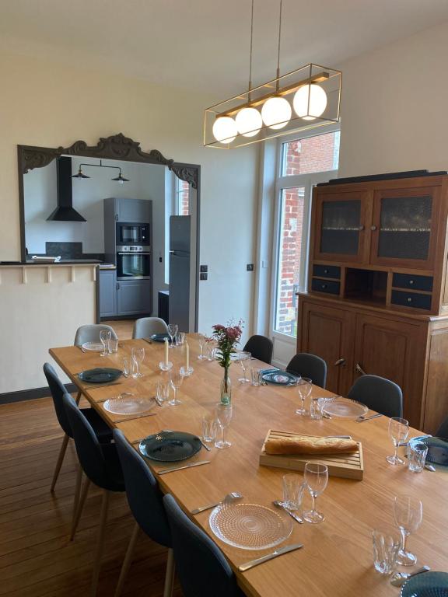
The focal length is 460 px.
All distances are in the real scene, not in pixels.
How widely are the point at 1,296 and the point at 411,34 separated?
4.18 meters

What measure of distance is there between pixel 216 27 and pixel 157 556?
142 inches

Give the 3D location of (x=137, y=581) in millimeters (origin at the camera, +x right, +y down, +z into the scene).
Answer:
(-425, 1386, 2234)

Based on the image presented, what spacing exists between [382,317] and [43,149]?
338 cm

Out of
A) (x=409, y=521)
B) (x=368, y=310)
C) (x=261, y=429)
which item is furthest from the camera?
(x=368, y=310)

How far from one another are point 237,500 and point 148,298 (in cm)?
693

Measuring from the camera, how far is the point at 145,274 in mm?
8211

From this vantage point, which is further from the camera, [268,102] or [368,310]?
[368,310]

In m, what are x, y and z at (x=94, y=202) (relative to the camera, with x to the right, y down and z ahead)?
(-2.30, -1.71, 8.09)

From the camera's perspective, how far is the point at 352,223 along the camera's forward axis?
3824 mm

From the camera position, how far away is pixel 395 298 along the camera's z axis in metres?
3.47

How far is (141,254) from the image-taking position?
26.7 feet

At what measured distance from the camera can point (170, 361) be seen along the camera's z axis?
121 inches

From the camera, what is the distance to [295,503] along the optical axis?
1.49 m

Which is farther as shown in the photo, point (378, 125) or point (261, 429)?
point (378, 125)

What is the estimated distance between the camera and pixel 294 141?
526 centimetres

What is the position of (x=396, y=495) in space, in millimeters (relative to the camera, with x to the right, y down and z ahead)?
(600, 687, 1589)

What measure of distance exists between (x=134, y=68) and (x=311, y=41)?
1.72 m

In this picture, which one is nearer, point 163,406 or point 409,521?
point 409,521

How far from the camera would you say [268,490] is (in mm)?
1612

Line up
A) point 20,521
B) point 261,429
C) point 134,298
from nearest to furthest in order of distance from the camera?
1. point 261,429
2. point 20,521
3. point 134,298

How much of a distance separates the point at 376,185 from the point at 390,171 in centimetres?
47

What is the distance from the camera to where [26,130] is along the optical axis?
4.21 m
